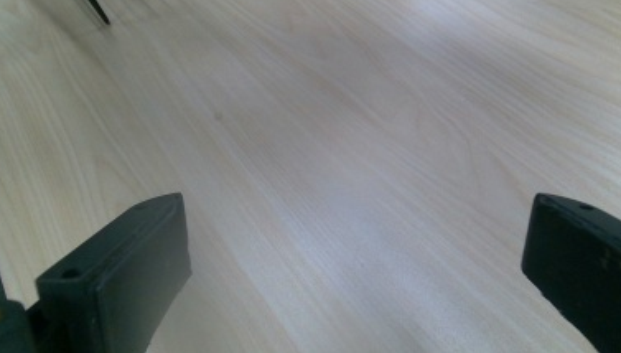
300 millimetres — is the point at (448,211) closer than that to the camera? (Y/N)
Y
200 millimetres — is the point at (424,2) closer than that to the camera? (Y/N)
N
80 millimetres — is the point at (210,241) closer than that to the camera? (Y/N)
N
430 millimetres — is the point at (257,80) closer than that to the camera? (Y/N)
Y
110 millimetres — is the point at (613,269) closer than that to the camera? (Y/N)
Y
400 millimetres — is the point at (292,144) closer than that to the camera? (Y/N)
Y
